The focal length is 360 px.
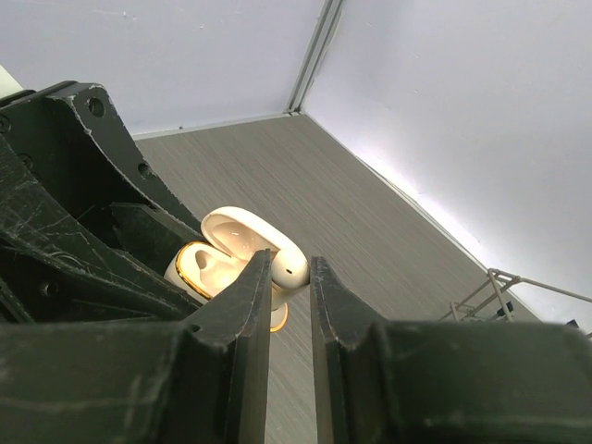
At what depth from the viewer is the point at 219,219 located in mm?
151

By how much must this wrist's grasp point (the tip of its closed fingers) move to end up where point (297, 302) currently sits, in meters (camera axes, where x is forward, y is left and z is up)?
(0.336, -0.003, -0.091)

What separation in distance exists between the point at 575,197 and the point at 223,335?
70.8 centimetres

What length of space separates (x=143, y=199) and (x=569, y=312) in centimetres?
76.2

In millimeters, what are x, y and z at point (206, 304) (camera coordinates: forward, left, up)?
(92, 23, -21)

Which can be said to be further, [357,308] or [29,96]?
[29,96]

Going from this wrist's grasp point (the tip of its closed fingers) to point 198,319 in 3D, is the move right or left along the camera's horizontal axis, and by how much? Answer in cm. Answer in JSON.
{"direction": "left", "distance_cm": 1.9}

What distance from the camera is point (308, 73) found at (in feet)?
2.89

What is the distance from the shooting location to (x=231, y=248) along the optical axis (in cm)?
15.5

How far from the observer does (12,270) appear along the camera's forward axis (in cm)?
12.7

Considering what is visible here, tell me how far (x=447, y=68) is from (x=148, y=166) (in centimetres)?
67.2

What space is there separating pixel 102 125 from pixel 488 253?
0.74 metres

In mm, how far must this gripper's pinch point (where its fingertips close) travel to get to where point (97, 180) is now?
93

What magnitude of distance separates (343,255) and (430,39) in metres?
0.45

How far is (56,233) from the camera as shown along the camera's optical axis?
123 millimetres

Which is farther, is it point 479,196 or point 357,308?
point 479,196

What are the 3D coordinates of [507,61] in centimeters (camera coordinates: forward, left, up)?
(60.5, -35.4, 27.0)

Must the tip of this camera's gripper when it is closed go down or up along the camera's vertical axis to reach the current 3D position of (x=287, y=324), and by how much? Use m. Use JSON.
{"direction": "down", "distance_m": 0.112}

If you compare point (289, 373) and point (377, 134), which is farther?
point (377, 134)

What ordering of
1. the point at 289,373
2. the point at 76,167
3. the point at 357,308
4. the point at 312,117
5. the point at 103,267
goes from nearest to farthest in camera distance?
the point at 357,308 < the point at 103,267 < the point at 76,167 < the point at 289,373 < the point at 312,117

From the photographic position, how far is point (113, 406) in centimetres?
2.9

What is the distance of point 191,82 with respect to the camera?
68.9cm

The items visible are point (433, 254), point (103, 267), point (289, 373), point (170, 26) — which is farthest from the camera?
point (433, 254)

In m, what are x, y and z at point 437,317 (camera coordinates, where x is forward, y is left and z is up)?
(0.555, -0.215, -0.148)

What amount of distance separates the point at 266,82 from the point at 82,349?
862 mm

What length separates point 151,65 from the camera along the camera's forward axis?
0.61m

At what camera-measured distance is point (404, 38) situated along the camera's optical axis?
0.71 metres
